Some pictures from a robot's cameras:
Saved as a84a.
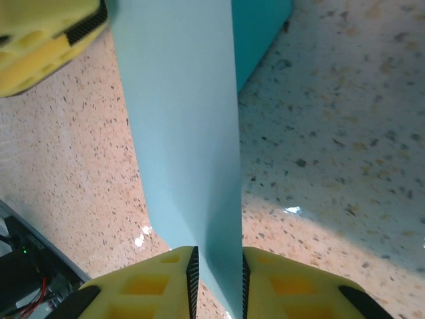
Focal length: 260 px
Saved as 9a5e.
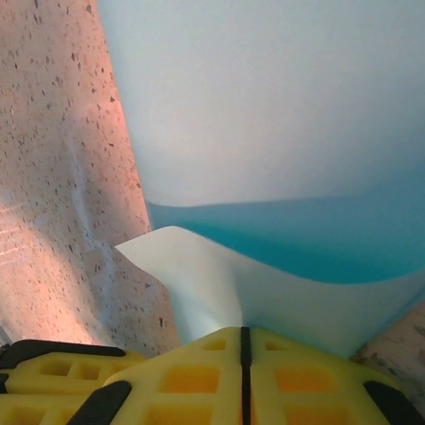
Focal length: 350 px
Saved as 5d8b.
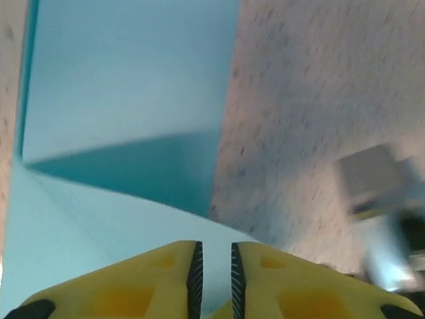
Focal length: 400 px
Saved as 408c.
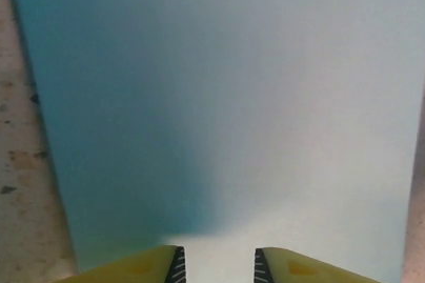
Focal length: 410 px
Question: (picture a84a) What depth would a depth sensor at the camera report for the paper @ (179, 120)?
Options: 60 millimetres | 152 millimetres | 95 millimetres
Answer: 95 millimetres

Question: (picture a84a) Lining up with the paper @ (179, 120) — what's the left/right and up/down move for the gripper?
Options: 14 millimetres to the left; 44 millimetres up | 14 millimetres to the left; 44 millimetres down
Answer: 14 millimetres to the left; 44 millimetres up

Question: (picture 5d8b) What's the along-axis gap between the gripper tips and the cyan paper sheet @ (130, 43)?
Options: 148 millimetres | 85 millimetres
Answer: 85 millimetres

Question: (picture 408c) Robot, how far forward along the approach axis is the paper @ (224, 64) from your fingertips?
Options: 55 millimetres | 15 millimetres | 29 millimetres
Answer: 29 millimetres

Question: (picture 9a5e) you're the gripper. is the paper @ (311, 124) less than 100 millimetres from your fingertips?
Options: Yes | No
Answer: Yes

